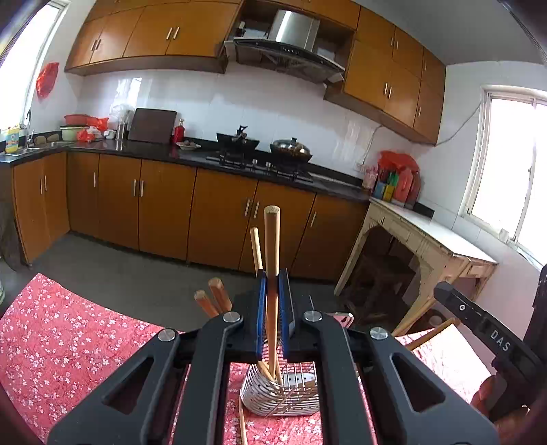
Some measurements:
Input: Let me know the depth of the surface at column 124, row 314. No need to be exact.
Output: 86 centimetres
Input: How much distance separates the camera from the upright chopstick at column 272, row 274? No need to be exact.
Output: 11 centimetres
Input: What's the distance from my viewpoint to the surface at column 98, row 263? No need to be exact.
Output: 108 centimetres
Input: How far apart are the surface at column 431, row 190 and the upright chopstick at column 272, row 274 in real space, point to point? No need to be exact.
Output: 210 centimetres
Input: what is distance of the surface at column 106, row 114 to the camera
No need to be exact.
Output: 135 centimetres
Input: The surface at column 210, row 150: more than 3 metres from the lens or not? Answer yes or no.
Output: No
